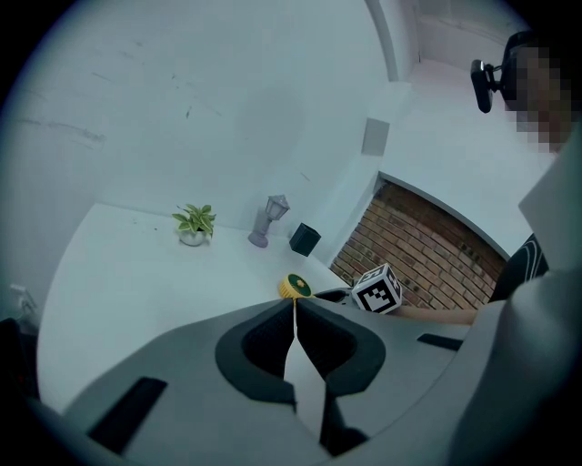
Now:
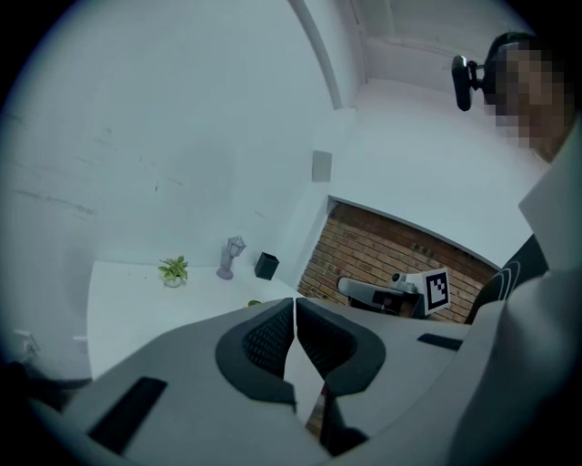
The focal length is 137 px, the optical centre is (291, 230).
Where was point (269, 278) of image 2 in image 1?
[306, 254]
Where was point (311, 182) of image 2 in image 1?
[361, 154]
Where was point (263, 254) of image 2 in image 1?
[302, 225]
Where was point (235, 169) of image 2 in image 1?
[288, 114]
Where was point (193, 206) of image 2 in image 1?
[231, 147]
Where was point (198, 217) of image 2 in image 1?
[236, 162]
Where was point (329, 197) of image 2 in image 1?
[379, 174]
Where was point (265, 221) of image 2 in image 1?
[309, 188]
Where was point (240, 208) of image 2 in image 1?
[286, 164]
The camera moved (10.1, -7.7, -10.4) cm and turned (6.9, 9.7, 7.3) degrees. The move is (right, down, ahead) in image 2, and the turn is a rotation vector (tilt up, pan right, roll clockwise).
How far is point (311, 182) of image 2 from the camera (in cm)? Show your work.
In image 1: (361, 154)
Lens distortion: too large to triangulate
Estimated depth ≈ 100.6 cm
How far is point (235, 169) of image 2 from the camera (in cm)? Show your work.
In image 1: (288, 114)
Lens distortion: too large to triangulate
Estimated depth ≈ 49.8 cm
